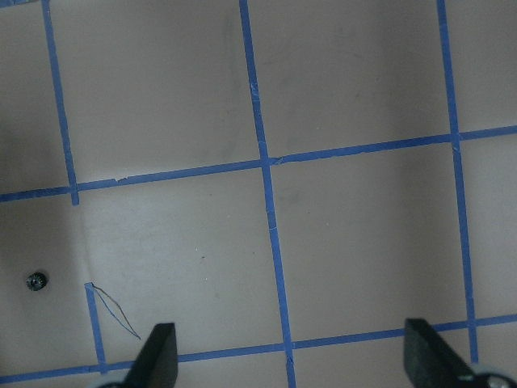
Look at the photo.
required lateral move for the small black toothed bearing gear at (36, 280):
left
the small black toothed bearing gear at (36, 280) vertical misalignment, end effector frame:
89mm down
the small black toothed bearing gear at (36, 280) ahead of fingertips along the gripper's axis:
313mm
